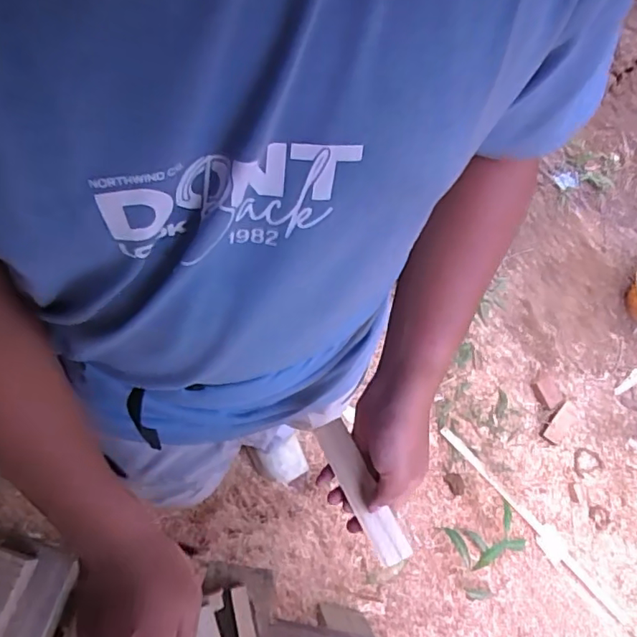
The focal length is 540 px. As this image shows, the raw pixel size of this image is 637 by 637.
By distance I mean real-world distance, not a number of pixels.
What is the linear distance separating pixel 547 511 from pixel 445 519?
393 millimetres

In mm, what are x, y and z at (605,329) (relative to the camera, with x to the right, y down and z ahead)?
(995, 39, 1870)

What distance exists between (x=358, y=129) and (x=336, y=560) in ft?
3.625

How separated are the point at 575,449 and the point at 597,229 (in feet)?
2.516

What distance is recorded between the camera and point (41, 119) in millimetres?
213

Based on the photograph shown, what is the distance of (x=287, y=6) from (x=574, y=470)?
182.0cm

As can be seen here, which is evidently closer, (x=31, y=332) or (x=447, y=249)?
(x=31, y=332)

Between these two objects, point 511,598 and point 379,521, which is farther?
point 511,598

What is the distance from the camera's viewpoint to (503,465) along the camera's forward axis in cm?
161.7

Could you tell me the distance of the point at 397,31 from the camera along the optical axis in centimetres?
23.3

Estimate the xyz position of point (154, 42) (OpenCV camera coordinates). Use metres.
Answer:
(-0.063, -0.106, 0.207)

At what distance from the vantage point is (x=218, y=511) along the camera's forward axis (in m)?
1.219

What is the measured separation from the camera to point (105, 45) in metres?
0.203

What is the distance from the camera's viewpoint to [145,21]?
20.1 centimetres

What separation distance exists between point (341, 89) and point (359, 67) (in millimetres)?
12

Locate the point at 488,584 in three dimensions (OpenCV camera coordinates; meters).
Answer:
(0.452, 0.710, 1.439)

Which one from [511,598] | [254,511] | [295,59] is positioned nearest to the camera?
[295,59]

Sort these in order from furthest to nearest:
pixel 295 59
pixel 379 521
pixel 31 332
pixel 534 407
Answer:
1. pixel 534 407
2. pixel 379 521
3. pixel 31 332
4. pixel 295 59

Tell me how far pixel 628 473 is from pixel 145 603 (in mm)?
1769

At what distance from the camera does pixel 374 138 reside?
0.265 metres

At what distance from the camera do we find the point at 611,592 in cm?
163.2

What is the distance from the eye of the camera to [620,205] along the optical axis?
1.940m

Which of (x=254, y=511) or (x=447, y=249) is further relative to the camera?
(x=254, y=511)
